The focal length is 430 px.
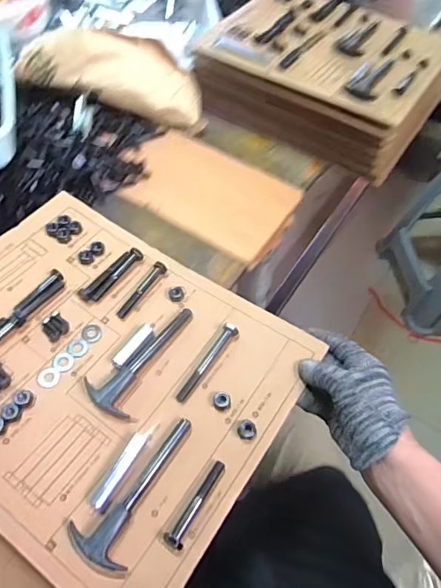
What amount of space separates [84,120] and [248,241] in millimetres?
370

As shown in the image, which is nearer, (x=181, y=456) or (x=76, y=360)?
(x=181, y=456)

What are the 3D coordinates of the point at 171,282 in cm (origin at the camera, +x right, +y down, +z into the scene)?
(-5.5, -1.3, 48.4)

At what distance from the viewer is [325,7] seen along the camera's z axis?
2.743 ft

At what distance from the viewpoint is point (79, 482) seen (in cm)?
37.5

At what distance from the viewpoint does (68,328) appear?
44.7 centimetres

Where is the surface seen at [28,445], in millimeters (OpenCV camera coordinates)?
(-172, 136, 385)

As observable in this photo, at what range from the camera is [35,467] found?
377 millimetres

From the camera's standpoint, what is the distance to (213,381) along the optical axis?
0.426 meters

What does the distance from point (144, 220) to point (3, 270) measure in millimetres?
262

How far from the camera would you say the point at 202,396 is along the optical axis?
1.373 ft

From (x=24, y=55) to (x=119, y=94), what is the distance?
0.168 metres

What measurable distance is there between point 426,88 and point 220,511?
705 millimetres

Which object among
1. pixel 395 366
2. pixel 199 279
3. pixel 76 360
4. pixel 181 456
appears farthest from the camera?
pixel 395 366

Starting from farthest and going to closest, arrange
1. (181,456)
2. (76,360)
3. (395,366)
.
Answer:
1. (395,366)
2. (76,360)
3. (181,456)

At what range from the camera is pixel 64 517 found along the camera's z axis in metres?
0.358

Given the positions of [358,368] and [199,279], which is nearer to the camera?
[358,368]

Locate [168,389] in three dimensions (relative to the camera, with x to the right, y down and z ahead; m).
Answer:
(-0.051, 0.094, 0.422)

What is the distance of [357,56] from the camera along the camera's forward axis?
747 mm

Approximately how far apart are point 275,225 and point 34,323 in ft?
1.302

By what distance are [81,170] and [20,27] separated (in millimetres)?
321

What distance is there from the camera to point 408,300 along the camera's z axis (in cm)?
150.8

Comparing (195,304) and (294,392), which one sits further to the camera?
(195,304)
